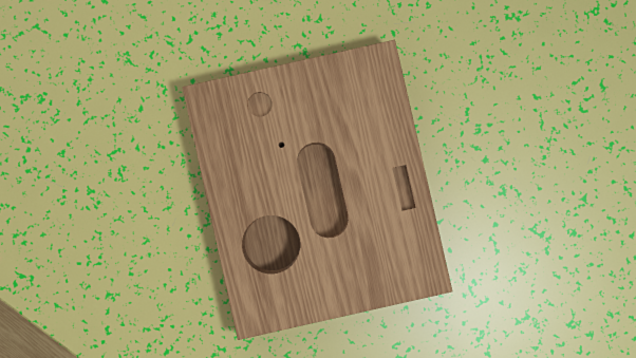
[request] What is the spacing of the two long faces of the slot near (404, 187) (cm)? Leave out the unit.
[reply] 1.2
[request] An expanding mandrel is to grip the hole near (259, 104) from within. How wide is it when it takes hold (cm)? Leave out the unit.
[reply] 2.1
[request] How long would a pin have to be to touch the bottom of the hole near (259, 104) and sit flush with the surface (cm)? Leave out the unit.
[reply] 0.5
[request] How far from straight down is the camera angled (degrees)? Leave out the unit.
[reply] 2
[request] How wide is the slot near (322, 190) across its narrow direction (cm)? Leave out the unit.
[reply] 3.2
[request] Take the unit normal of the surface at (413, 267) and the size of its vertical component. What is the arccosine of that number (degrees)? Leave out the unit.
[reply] 0
